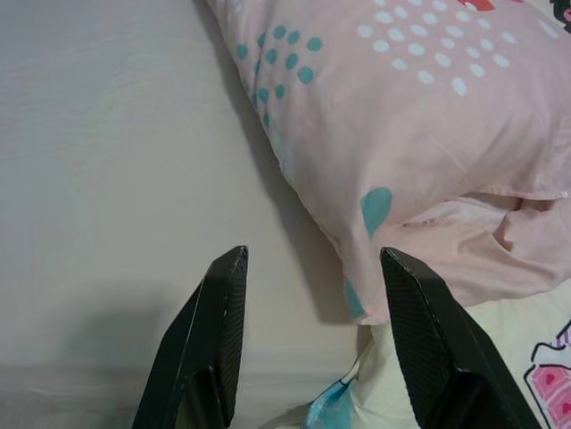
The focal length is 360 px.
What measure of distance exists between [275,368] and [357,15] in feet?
1.029

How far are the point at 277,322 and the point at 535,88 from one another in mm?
292

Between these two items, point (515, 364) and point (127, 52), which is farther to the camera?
point (127, 52)

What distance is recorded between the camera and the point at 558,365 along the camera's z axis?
31.1 centimetres

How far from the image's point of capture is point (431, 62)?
286 mm

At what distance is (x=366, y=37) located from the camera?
30.2 cm

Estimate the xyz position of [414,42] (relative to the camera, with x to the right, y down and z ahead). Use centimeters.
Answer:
(10.4, -14.0, 29.8)

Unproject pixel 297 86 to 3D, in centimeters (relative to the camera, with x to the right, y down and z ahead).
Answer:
(0.7, -10.5, 30.3)

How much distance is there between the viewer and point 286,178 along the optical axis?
0.318 m

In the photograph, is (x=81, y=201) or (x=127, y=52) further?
(x=127, y=52)

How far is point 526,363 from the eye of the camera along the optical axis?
12.00 inches

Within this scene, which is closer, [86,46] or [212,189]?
[212,189]

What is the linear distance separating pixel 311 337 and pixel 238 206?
0.139 m

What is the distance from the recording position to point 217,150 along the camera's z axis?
37.7cm

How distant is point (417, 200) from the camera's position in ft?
0.896

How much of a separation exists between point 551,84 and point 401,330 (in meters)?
0.316

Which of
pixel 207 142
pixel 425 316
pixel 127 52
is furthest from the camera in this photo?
pixel 127 52

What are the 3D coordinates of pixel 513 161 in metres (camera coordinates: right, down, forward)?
(0.188, -0.041, 0.300)

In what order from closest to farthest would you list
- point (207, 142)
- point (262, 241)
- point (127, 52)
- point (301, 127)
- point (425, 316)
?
point (425, 316) → point (301, 127) → point (262, 241) → point (207, 142) → point (127, 52)

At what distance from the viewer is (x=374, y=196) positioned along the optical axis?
9.78 inches

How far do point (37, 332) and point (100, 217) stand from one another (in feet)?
0.349

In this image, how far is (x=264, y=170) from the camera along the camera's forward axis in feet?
1.214

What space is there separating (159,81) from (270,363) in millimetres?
337
